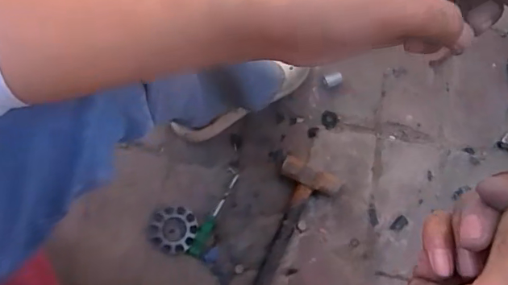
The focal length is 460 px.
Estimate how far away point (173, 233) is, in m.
0.757
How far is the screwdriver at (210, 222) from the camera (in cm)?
76.8
